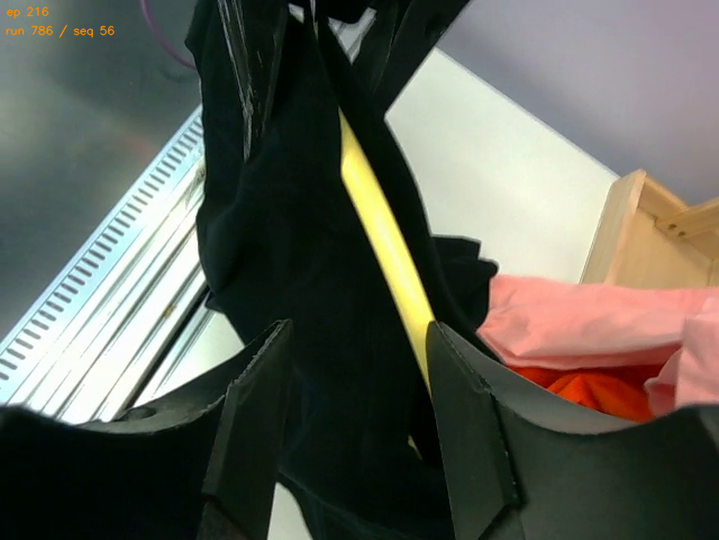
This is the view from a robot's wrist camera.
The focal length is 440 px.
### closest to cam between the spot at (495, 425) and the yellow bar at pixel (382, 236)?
The spot at (495, 425).

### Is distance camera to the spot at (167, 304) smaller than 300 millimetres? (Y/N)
N.

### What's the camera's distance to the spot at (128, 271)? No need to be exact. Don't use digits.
Four hundred seventy-seven millimetres.

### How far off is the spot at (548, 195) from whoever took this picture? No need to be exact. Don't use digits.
Six hundred eighty-one millimetres.

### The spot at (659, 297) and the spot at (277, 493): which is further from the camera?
The spot at (659, 297).

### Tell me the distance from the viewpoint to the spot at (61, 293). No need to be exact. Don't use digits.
Four hundred fifty-three millimetres.

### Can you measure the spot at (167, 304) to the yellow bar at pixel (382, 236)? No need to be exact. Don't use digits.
Three hundred ninety-seven millimetres.

